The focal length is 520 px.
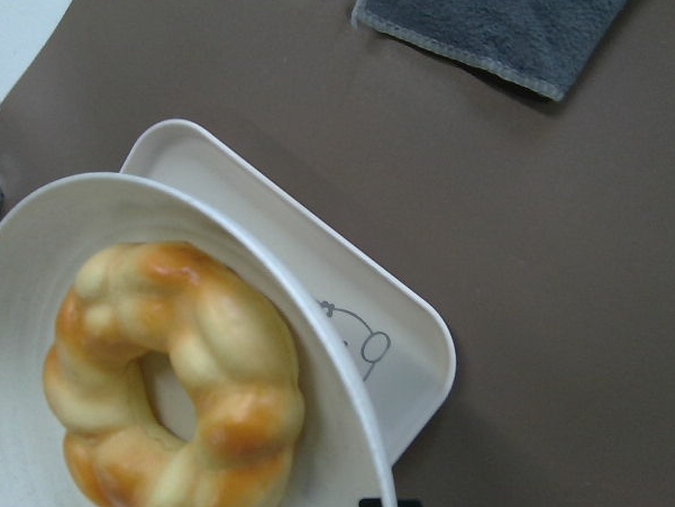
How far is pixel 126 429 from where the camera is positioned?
0.188 metres

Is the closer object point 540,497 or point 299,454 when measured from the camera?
point 299,454

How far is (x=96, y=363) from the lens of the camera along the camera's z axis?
0.605 ft

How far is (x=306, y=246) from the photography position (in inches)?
11.49

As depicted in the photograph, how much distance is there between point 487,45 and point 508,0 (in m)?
0.021

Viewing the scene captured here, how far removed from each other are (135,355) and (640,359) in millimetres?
222

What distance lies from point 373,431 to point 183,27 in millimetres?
268

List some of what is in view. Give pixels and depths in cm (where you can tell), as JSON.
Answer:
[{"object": "plate", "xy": [29, 249], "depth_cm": 20.4}, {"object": "donut", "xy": [176, 383]}]

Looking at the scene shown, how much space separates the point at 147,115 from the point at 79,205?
0.149 metres

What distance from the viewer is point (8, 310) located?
0.217 meters

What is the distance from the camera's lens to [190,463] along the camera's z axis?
0.172 meters

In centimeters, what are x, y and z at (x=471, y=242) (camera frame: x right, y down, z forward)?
(6.8, -0.6, 26.3)

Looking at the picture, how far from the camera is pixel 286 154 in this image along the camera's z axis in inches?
11.50

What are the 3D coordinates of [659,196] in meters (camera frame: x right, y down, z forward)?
(0.147, -0.026, 0.234)

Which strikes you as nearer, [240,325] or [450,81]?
[240,325]

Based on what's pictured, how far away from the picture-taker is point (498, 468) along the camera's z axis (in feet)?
0.883

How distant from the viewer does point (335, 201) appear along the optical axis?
284mm

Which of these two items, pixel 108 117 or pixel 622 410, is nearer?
pixel 622 410
